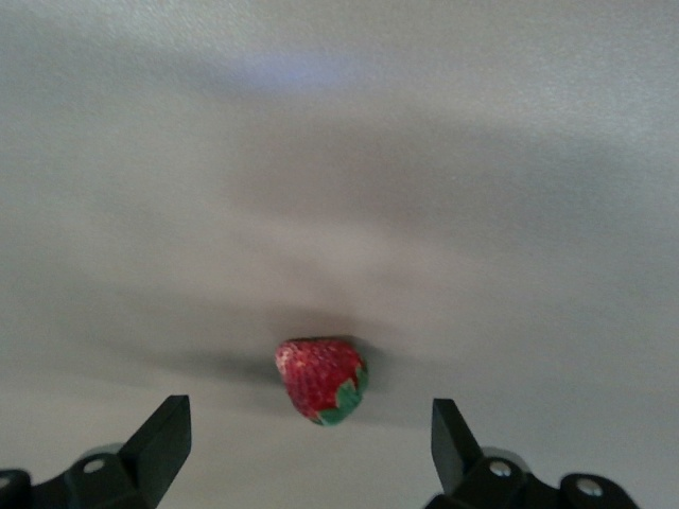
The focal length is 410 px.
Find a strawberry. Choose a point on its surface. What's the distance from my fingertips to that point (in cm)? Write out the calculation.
Where the fingertips would meet: at (315, 405), depth ~ 16.4 cm
Strawberry: at (324, 371), depth ~ 14.8 cm
Forward = object depth - fingertip depth = 14.8 - 16.4 = -1.6 cm
Right of the fingertips ~ 0.4 cm
Down from the fingertips ~ -1.8 cm
Total distance = sqrt(forward**2 + right**2 + down**2) = sqrt((-1.6)**2 + 0.4**2 + (-1.8)**2) = 2.4 cm
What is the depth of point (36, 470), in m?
0.194
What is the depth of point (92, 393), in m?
0.178
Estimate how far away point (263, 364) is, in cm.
17.2
